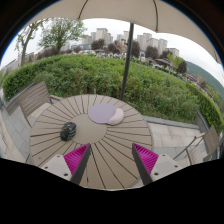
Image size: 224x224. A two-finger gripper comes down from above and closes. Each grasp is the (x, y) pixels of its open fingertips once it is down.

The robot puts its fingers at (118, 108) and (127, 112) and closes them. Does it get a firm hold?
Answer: No

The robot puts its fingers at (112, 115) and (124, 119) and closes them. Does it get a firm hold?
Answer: Yes

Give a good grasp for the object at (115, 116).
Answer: [[112, 115], [124, 118]]

